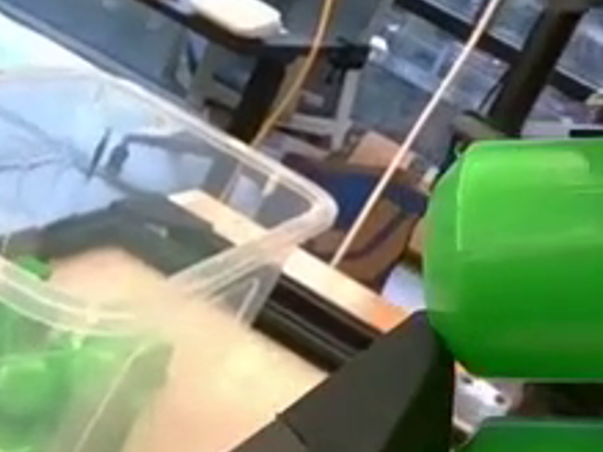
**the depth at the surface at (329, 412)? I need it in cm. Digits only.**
8

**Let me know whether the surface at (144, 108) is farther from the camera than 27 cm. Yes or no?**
Yes.

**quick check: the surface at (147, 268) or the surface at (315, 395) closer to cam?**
surface at (315, 395)

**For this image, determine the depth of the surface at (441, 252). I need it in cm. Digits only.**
10

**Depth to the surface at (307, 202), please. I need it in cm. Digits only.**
55

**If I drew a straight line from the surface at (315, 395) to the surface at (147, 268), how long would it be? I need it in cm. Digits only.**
56

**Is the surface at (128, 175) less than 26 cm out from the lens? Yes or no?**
No.

